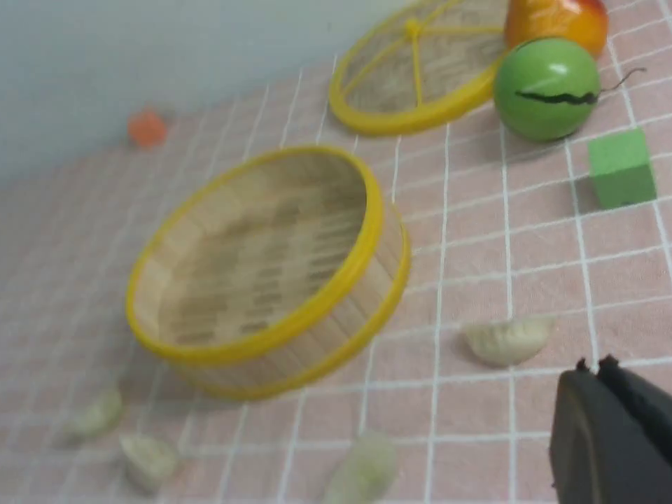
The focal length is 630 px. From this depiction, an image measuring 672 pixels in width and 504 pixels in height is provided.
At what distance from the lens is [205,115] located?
2.443ft

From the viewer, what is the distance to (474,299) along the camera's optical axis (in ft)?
1.378

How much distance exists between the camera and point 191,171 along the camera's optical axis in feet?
2.219

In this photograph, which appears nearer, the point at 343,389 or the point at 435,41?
the point at 343,389

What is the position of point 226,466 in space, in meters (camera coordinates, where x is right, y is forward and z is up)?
(-0.073, 0.421, -0.142)

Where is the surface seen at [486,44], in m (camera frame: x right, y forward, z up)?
(0.131, 0.557, 0.181)

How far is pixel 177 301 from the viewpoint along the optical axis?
480 mm

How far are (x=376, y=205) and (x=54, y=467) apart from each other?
0.315 meters

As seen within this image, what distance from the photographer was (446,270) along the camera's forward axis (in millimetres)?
445

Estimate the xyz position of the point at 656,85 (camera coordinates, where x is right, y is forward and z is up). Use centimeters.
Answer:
(23.5, 46.6, 12.2)

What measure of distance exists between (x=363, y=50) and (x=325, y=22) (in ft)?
0.328

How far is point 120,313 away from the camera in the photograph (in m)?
0.571

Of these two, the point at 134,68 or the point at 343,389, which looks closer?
the point at 343,389

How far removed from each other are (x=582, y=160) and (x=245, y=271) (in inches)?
10.12

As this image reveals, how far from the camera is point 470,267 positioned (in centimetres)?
43.7

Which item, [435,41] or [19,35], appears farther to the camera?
[19,35]

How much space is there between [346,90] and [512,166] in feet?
0.675

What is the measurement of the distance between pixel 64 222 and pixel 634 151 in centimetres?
59.2

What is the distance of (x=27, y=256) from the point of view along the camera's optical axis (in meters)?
0.710

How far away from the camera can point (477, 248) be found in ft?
1.461

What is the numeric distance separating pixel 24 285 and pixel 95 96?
0.886 feet

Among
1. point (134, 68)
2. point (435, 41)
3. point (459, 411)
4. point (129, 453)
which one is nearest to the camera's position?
point (459, 411)

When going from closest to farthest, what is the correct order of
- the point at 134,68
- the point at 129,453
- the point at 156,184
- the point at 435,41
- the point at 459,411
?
the point at 459,411 → the point at 129,453 → the point at 435,41 → the point at 156,184 → the point at 134,68
